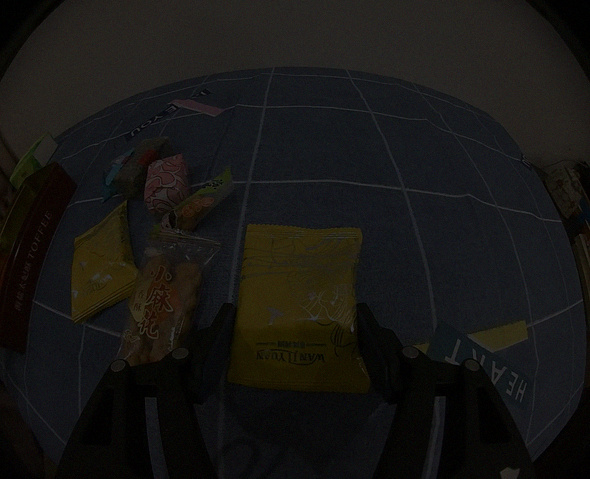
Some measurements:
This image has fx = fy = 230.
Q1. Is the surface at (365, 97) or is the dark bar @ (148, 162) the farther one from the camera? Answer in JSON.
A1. {"value": "surface at (365, 97)"}

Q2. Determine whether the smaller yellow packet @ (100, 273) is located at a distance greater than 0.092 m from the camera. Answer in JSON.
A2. {"value": true}

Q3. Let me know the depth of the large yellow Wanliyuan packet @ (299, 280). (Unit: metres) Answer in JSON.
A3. {"value_m": 0.117}

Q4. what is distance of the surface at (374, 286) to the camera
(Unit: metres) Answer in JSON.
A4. {"value_m": 0.131}

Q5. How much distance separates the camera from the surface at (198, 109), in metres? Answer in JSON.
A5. {"value_m": 0.233}

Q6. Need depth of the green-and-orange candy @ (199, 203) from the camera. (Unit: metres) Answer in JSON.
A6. {"value_m": 0.131}

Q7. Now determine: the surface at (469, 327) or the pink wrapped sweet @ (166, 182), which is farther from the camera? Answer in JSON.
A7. {"value": "pink wrapped sweet @ (166, 182)"}

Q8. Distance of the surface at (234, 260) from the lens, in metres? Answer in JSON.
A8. {"value_m": 0.139}

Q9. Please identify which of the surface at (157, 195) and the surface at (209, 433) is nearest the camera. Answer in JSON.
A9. {"value": "surface at (209, 433)"}

